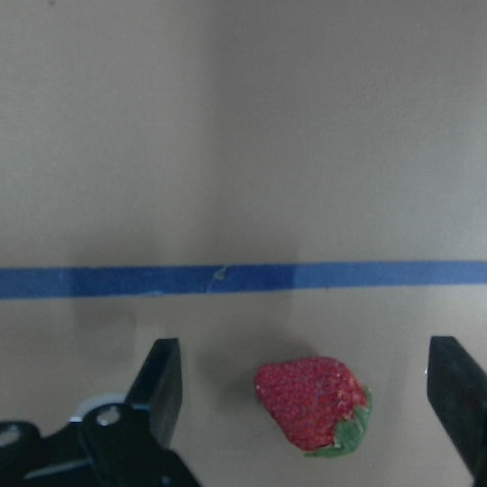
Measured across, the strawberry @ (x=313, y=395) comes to 3.7 cm.
